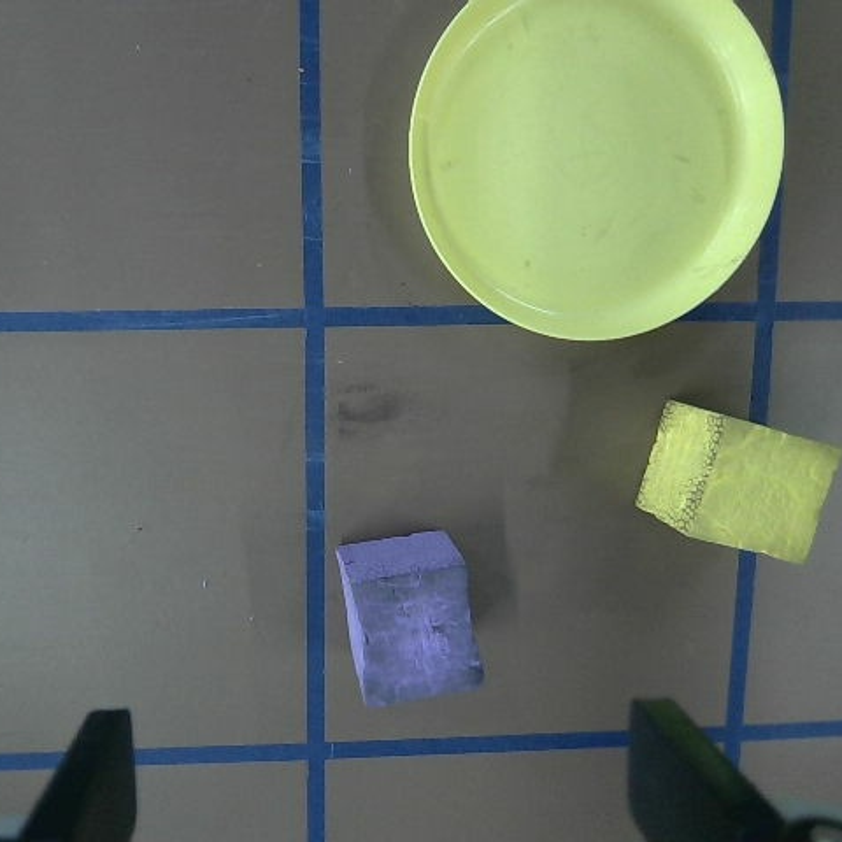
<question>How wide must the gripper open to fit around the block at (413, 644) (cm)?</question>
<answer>5.7</answer>
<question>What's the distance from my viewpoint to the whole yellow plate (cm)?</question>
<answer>40.2</answer>
